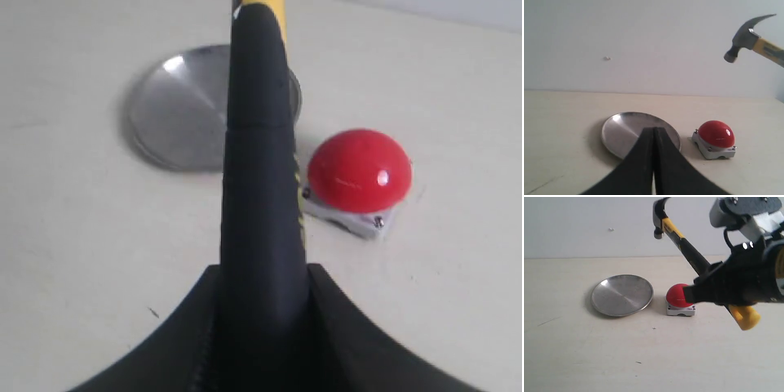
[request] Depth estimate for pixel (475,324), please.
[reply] 32.9 centimetres.
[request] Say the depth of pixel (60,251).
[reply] 40.0 centimetres.
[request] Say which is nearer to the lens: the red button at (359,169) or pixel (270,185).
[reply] Pixel (270,185).
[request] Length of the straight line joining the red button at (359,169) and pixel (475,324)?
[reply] 15.6 centimetres.
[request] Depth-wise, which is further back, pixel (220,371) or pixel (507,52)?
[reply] Pixel (507,52).
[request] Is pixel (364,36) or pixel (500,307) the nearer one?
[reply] Pixel (500,307).
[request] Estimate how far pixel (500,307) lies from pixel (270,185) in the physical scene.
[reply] 32.7 centimetres.
